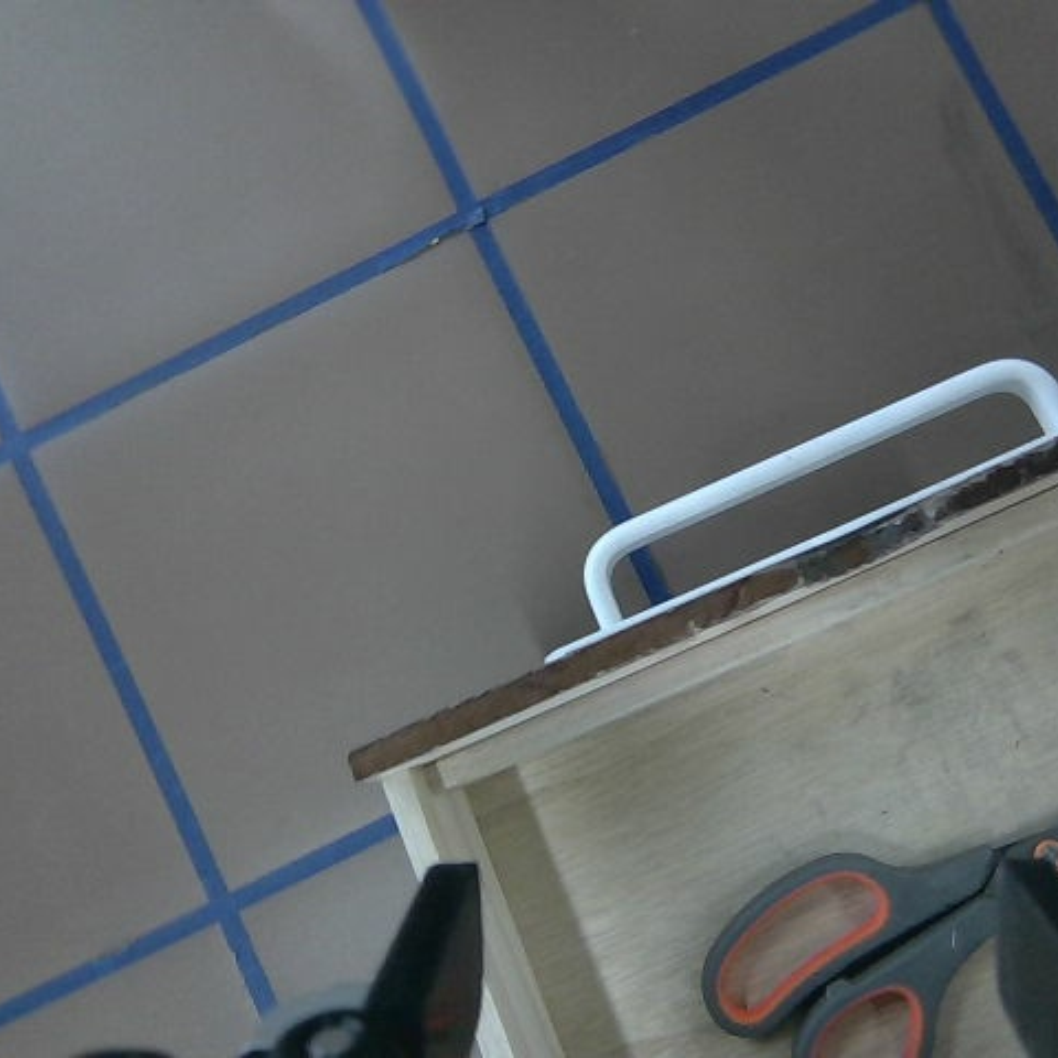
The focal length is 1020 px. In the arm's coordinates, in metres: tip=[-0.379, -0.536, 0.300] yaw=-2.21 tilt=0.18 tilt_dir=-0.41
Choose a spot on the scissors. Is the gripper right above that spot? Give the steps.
Scissors: at (854, 935)
Spot straight below the gripper: (716, 737)
Error right in the image ≈ 0.043 m
Error up in the image ≈ -0.061 m
Image right, in the arm's axes = (cos(yaw), sin(yaw)) = (cos(-2.21), sin(-2.21)) = (-0.597, -0.803)
Image up, in the arm's axes = (-sin(yaw), cos(yaw)) = (0.803, -0.597)
Move = error right * image right + error up * image up = 0.043 * (-0.597, -0.803) + (-0.061) * (0.803, -0.597) = (-0.075, 0.002) m
Goal = tip + move = (-0.379, -0.536) + (-0.075, 0.002) = (-0.454, -0.534) m
Length of the move = sqrt((-0.075)^2 + 0.002^2) = 0.075 m
Lined up (within 0.02 m)? 0.075 >= 0.02, so no
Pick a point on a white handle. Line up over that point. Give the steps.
White handle: at (1026, 380)
Spot straight below the gripper: (716, 737)
Error right in the image ≈ 0.101 m
Error up in the image ≈ 0.117 m
Image right, in the arm's axes = (cos(yaw), sin(yaw)) = (cos(-2.21), sin(-2.21)) = (-0.597, -0.803)
Image up, in the arm's axes = (-sin(yaw), cos(yaw)) = (0.803, -0.597)
Move = error right * image right + error up * image up = 0.101 * (-0.597, -0.803) + 0.117 * (0.803, -0.597) = (0.034, -0.151) m
Goal = tip + move = (-0.379, -0.536) + (0.034, -0.151) = (-0.345, -0.687) m
Length of the move = sqrt(0.034^2 + (-0.151)^2) = 0.155 m
Lined up before the move (within 0.02 m)? 0.155 >= 0.02, so no
